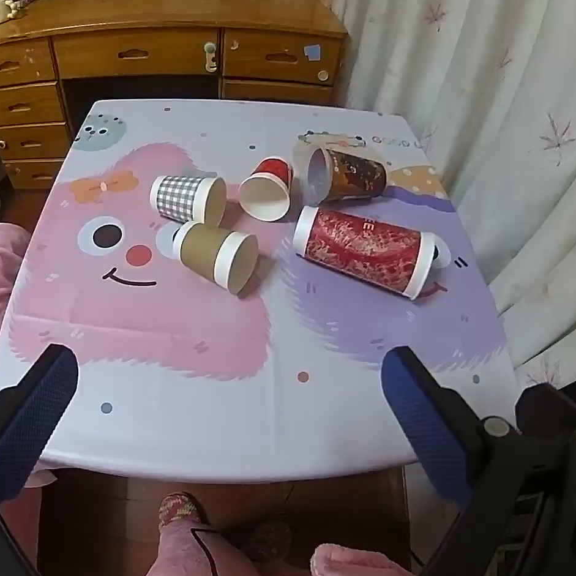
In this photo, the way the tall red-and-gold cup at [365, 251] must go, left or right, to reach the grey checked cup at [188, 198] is left.
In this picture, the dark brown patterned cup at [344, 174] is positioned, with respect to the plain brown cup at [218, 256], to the right.
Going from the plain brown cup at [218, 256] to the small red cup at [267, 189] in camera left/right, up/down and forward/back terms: 7.4 cm right, 10.2 cm up and 10.0 cm forward.
